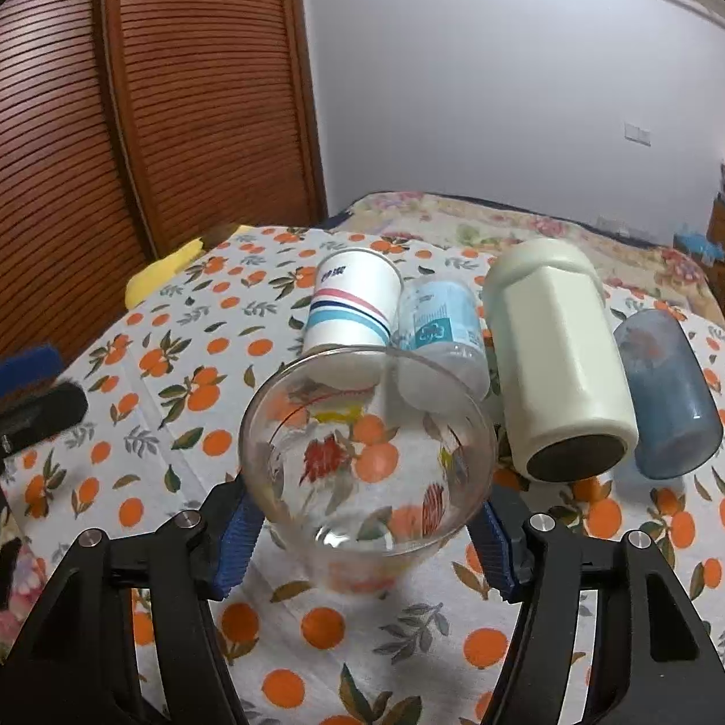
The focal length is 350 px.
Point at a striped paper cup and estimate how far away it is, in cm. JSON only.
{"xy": [353, 317], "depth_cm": 21.1}
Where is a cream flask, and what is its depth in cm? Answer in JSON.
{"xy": [557, 363], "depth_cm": 15.1}
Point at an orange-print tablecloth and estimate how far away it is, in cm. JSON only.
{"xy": [316, 628], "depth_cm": 12.9}
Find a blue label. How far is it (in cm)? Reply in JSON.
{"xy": [442, 334], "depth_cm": 19.2}
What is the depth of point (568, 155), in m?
1.501
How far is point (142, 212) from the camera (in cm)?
65.8
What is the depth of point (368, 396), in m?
0.112
